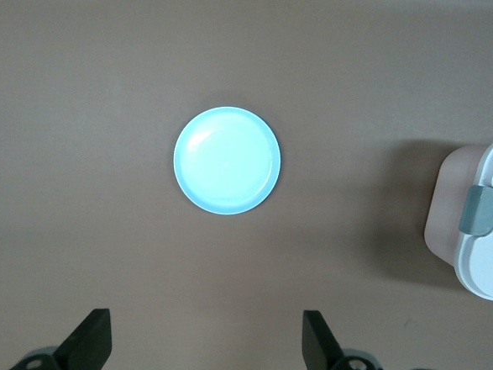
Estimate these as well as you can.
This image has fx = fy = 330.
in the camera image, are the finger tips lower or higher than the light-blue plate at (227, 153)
Lower
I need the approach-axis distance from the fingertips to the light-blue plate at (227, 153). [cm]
42.0 cm
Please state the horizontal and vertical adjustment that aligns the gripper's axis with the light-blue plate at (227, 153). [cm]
1.0 cm right, then 11.7 cm up
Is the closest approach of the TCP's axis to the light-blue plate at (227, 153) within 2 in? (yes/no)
No
